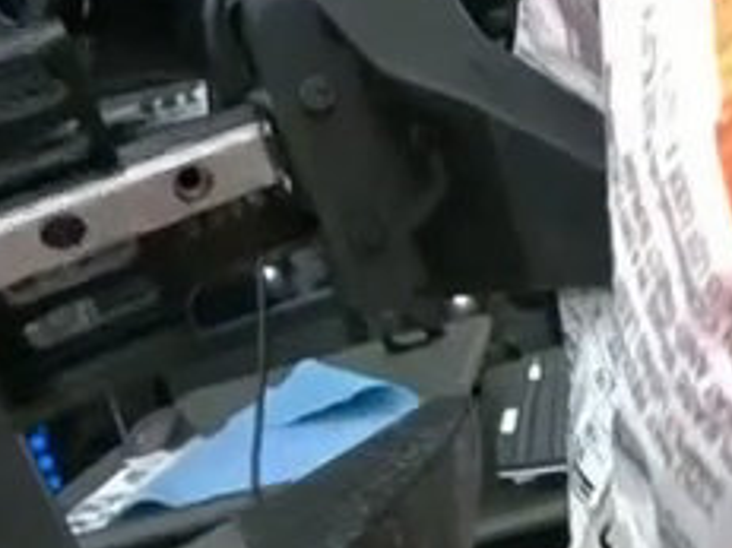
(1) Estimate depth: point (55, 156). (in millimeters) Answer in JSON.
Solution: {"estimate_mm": 182}
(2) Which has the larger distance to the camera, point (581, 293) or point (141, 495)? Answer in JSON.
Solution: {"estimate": "point (141, 495)"}
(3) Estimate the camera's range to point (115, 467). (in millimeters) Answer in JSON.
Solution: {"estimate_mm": 1164}
